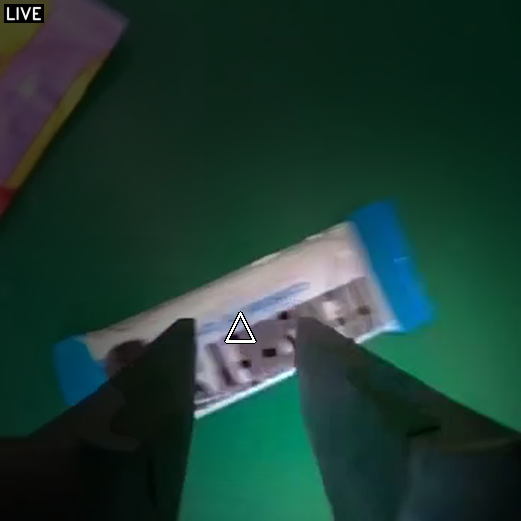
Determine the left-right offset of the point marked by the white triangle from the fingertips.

The horizontal offset in the image from the tool tip to the point marked by the white triangle is 0.2cm left.

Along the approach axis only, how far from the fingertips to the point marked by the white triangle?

Ignoring sideways offset, the point marked by the white triangle is ahead of the fingertips along the gripper's pointing direction by 1.0cm.

